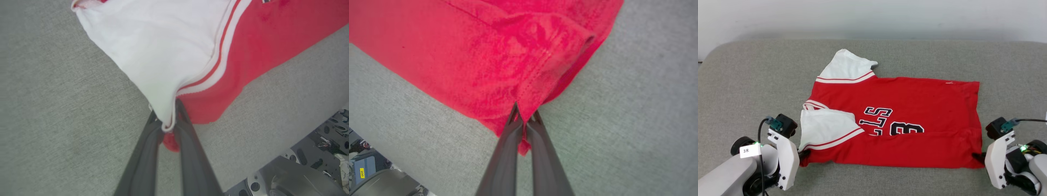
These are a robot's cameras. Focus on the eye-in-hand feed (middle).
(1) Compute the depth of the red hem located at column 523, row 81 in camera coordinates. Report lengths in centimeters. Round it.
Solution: 10 centimeters
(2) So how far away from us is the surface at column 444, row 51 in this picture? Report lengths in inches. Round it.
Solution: 4 inches
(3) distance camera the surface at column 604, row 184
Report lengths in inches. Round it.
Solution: 4 inches
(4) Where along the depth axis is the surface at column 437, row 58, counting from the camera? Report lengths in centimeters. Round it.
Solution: 11 centimeters
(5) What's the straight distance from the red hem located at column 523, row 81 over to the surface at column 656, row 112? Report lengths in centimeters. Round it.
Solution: 10 centimeters
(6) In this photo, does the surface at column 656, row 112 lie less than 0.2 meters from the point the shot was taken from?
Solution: yes
